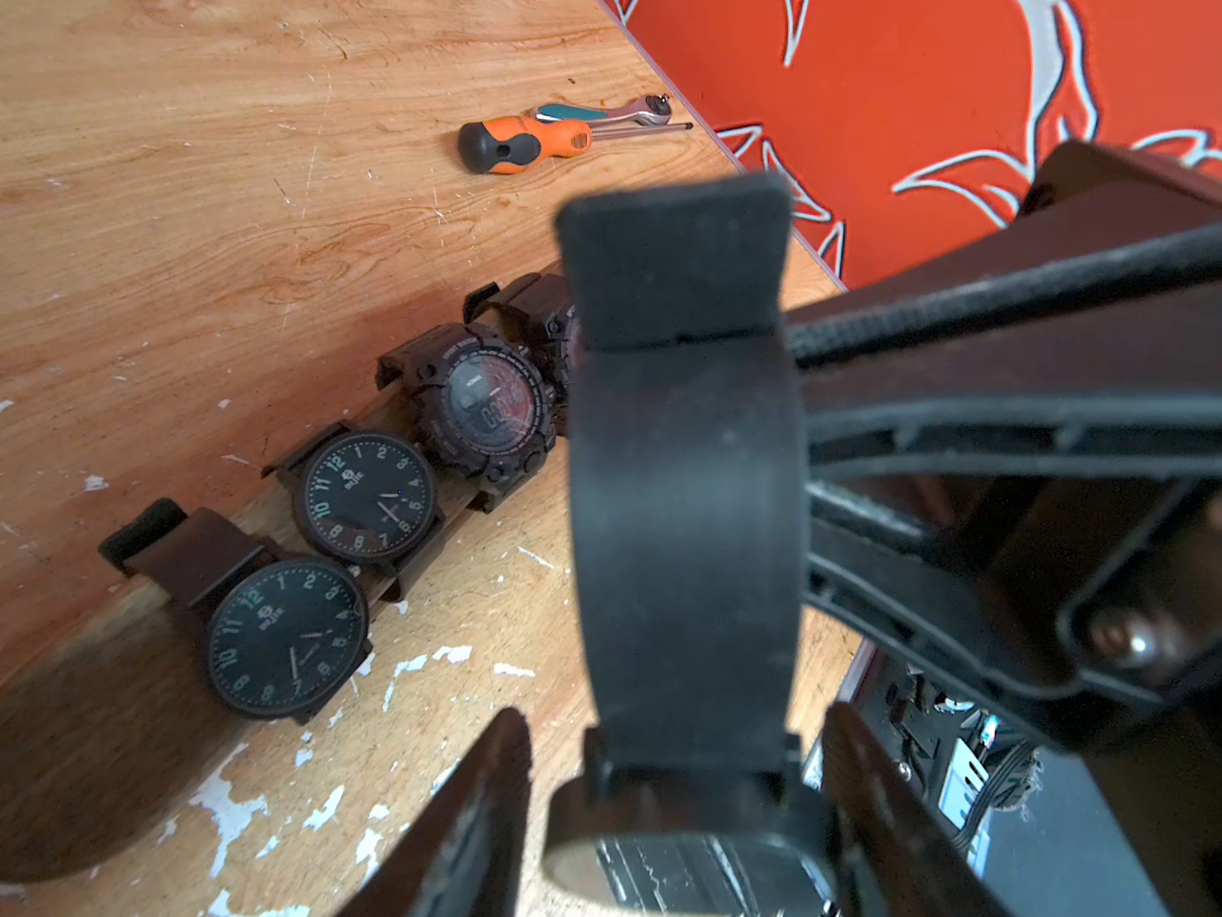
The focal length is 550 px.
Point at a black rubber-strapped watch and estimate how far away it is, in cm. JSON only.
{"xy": [483, 428], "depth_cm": 19.8}
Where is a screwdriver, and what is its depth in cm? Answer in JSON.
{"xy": [505, 144], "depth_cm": 36.9}
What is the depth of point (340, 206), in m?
0.32
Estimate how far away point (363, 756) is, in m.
0.22
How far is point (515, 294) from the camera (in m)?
0.24
